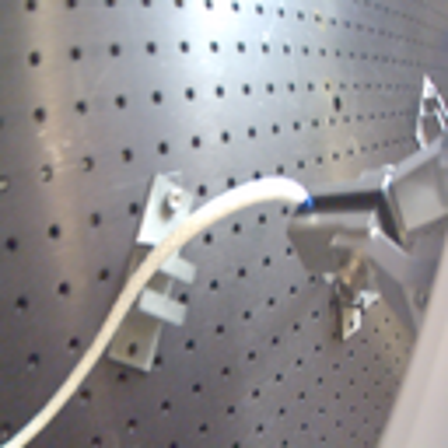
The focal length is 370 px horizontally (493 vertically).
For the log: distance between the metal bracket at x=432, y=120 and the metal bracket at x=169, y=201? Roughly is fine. Around 412 millimetres.
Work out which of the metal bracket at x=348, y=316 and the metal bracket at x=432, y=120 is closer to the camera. The metal bracket at x=348, y=316.
